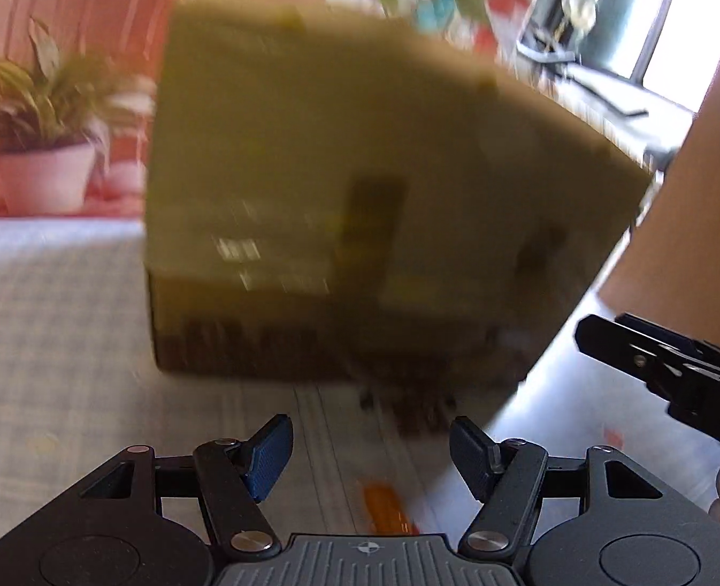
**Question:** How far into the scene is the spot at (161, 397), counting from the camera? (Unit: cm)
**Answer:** Roughly 21.7 cm from the viewpoint.

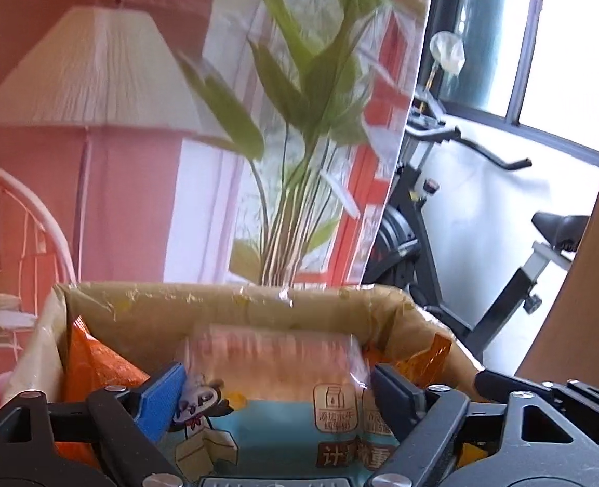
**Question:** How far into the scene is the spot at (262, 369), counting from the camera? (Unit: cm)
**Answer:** Roughly 13.1 cm from the viewpoint.

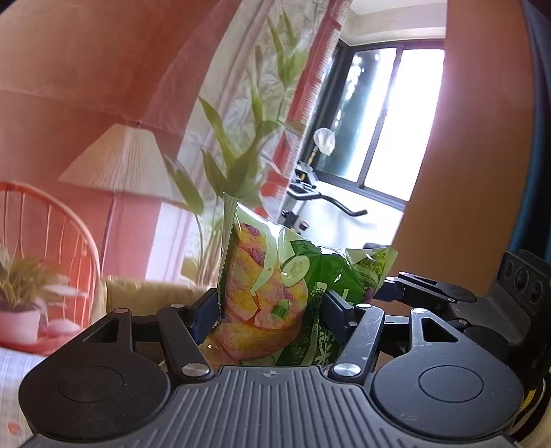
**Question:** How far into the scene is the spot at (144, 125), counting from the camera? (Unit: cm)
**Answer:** Roughly 38.8 cm from the viewpoint.

